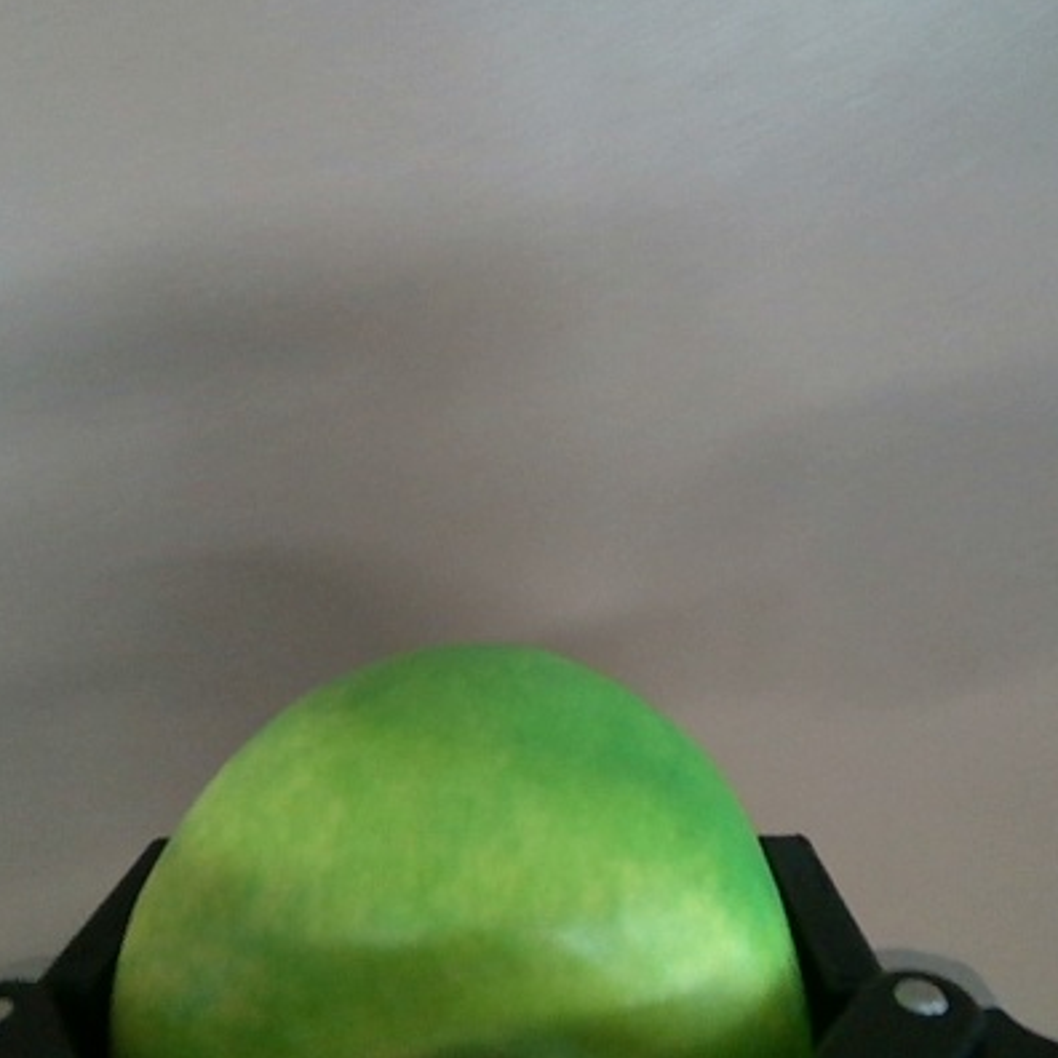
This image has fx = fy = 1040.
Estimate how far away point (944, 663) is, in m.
0.267
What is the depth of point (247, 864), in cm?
11.3
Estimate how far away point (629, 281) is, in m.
0.235
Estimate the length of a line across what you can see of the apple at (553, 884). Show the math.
Actual span ≈ 7.3 cm
Edges: (148, 884), (773, 884)
Span in the image = 773 − 148 = 625 px
